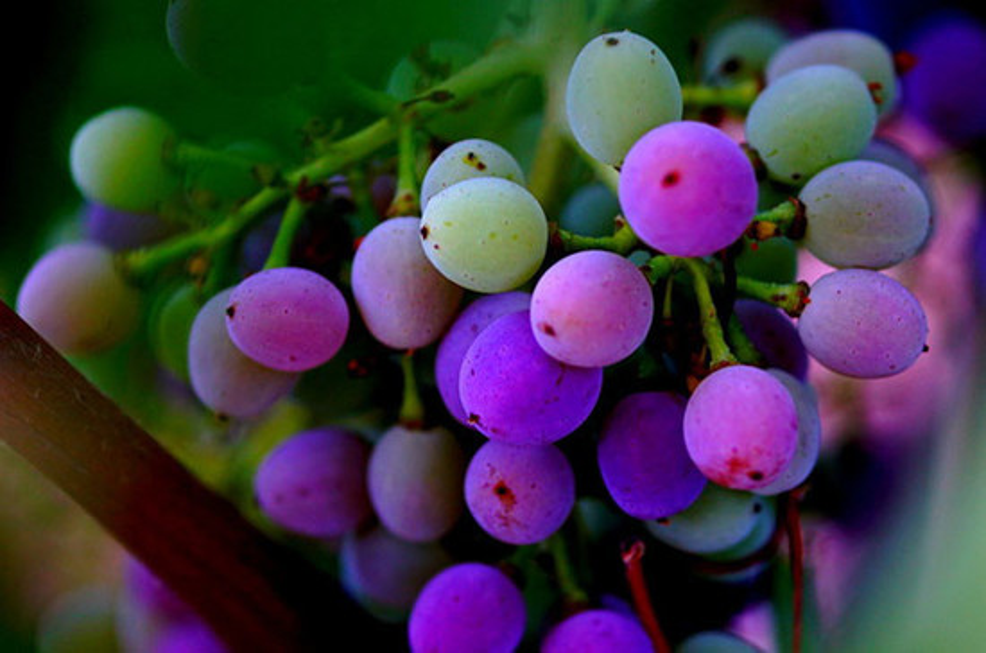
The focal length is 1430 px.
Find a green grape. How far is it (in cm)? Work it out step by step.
Pixel: (484, 234)
Edges: (422, 223), (547, 244)
Span in pixels = sqrt((547 - 422)**2 + (244 - 223)**2) = 127 px
Physical span ~ 1.3 cm
Distance from the camera = focal length * physical span / span in pixels = 1430 * 1.3 / 127 = 14.6 cm
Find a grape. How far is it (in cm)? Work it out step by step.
Pixel: (524, 386)
Edges: (467, 352), (583, 420)
Span in pixels = sqrt((583 - 467)**2 + (420 - 352)**2) = 134 px
Physical span ~ 1.4 cm
Distance from the camera = focal length * physical span / span in pixels = 1430 * 1.4 / 134 = 14.9 cm
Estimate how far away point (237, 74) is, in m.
0.175
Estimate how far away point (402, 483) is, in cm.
17.4
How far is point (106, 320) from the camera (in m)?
0.188
